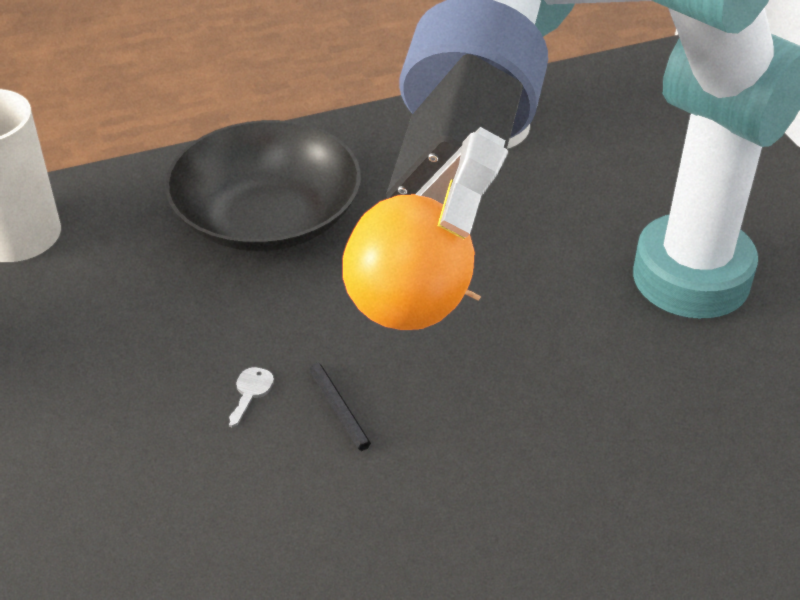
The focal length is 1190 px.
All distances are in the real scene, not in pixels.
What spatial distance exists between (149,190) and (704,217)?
44.0 centimetres

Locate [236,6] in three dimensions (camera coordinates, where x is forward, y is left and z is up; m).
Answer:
(2.878, 0.395, 0.709)

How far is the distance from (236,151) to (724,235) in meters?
0.394

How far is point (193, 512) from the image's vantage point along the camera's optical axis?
29.19 inches

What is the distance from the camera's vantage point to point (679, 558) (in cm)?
71.8

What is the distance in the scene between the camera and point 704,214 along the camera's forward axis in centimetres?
81.6

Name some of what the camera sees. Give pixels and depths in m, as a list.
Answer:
- key (251, 390): 0.809 m
- bowl (263, 184): 0.967 m

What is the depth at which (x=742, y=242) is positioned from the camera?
0.871 meters

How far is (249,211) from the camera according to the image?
943 millimetres

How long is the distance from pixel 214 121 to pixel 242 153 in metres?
1.612

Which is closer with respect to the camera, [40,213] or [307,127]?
[40,213]

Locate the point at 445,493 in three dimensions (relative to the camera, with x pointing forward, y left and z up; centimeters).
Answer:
(75.2, -2.9, -12.2)

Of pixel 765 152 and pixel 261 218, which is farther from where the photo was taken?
pixel 765 152

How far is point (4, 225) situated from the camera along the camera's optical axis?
881mm

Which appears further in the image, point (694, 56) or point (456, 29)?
point (694, 56)

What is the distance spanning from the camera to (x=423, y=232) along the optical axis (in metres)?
0.544

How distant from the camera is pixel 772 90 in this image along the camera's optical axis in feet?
2.371

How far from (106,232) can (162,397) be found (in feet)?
0.602
